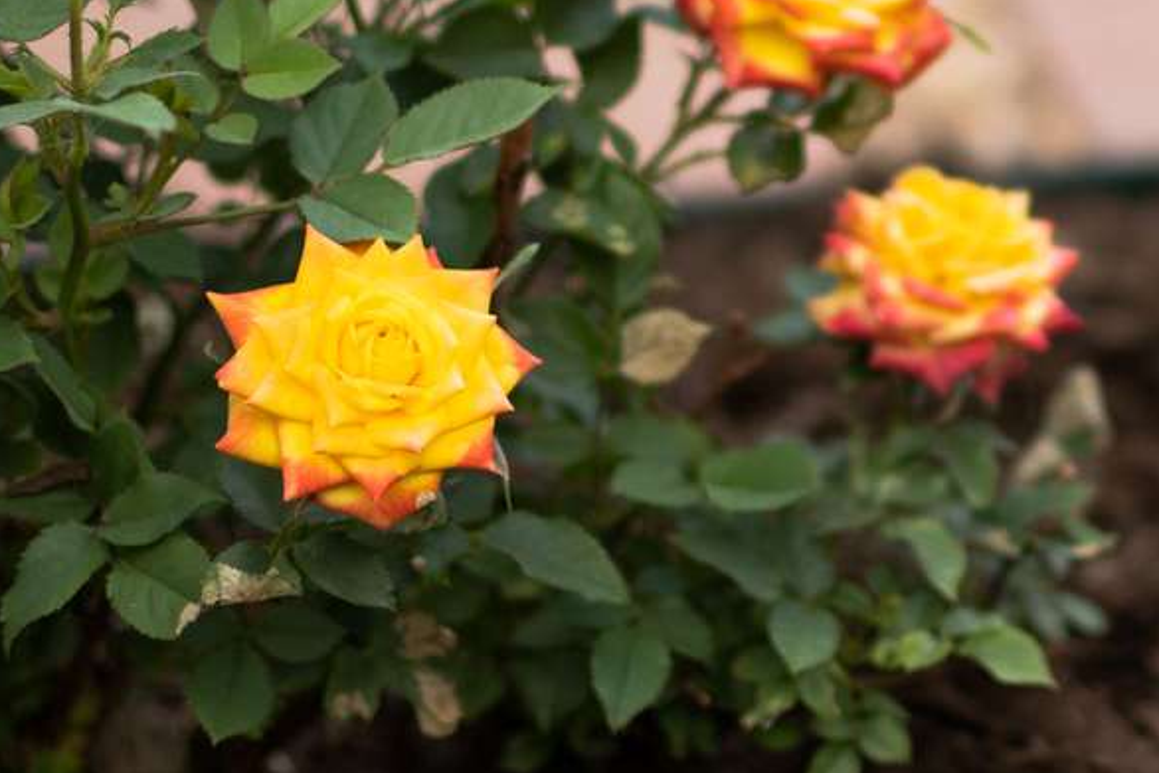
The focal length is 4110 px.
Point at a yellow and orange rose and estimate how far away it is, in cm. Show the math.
Position in the image: (366, 376)
Edge pixels: (216, 382), (538, 360)
Apparent span = √((538 - 216)² + (382 - 360)²) = 323 px
True span ≈ 4.7 cm
Depth = focal length × true span / apparent span = 4110 × 4.7 / 323 = 59.8 cm
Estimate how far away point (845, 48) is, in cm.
66.2
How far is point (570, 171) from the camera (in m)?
0.689
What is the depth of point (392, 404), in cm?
59.8
